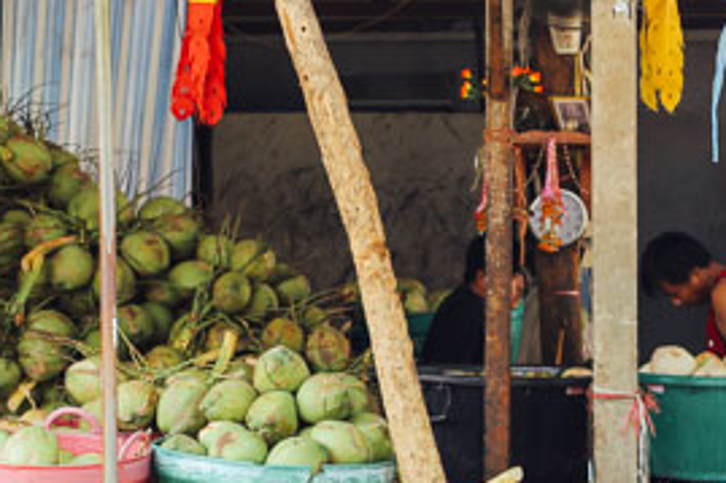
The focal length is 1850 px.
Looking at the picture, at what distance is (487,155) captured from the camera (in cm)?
654

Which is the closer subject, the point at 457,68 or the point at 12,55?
the point at 12,55

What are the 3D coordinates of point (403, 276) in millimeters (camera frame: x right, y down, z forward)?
(282, 244, 12855)

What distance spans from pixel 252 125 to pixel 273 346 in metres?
6.00

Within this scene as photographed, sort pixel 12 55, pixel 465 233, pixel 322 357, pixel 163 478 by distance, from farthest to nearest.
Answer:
pixel 465 233, pixel 12 55, pixel 322 357, pixel 163 478

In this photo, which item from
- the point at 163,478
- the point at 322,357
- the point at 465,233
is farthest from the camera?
the point at 465,233

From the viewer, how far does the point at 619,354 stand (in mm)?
6667

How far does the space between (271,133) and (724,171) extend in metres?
3.27

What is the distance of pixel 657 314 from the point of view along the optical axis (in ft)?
43.2

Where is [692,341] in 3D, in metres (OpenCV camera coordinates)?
(2.35, 0.71, 13.05)

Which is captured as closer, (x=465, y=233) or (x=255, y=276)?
(x=255, y=276)

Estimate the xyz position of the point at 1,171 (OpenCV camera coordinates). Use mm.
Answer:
(-1582, -306, 8266)

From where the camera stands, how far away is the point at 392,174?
1298cm

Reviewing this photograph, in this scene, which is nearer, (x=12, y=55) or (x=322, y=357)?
(x=322, y=357)

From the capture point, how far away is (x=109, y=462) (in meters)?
4.87

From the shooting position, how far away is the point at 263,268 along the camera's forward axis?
808 cm

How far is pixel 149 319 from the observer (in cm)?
769

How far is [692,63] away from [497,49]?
23.1 feet

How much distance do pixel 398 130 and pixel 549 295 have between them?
5.21 metres

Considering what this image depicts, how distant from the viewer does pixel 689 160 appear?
13.3 metres

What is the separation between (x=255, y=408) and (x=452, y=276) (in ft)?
22.5

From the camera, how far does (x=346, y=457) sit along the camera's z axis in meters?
6.06

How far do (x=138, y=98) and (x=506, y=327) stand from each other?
380 centimetres
